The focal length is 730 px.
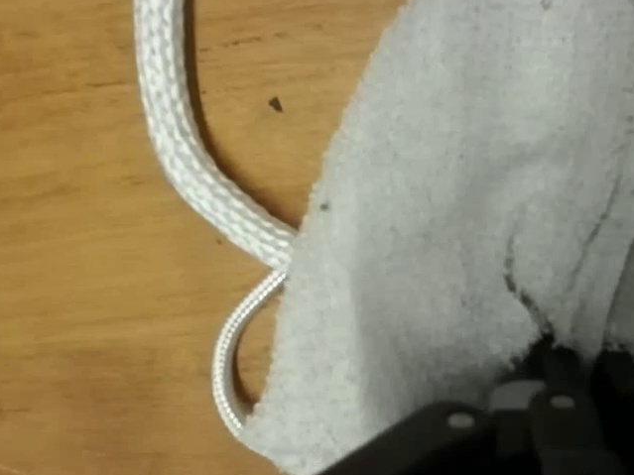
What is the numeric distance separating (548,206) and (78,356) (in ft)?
0.598

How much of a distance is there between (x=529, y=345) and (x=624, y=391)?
25 mm

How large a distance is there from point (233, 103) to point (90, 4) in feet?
0.163

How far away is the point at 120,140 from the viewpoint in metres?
0.239

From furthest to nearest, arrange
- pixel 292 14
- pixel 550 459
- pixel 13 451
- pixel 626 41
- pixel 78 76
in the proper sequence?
pixel 13 451 → pixel 78 76 → pixel 292 14 → pixel 626 41 → pixel 550 459

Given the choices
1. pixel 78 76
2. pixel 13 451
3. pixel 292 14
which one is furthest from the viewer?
pixel 13 451

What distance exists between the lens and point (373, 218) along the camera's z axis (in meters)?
0.159

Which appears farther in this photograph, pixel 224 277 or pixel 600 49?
pixel 224 277

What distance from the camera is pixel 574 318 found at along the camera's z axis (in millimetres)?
144

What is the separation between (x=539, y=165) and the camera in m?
0.147

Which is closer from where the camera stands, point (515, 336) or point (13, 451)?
point (515, 336)

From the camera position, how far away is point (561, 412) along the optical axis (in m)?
0.118

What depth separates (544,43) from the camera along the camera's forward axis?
0.469ft

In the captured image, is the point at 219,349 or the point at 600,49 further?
the point at 219,349

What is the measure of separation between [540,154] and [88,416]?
0.641ft

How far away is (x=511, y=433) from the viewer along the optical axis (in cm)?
12.0

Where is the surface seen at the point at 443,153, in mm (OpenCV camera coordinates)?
(27, -18, 153)

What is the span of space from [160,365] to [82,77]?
3.74 inches

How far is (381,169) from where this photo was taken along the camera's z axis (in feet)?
0.519

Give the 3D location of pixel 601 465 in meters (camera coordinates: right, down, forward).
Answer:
(0.039, 0.032, 0.095)

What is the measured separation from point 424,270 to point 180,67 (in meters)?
0.108

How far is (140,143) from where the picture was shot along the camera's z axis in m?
0.237

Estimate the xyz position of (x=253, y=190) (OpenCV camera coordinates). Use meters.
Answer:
(-0.019, -0.014, 0.229)
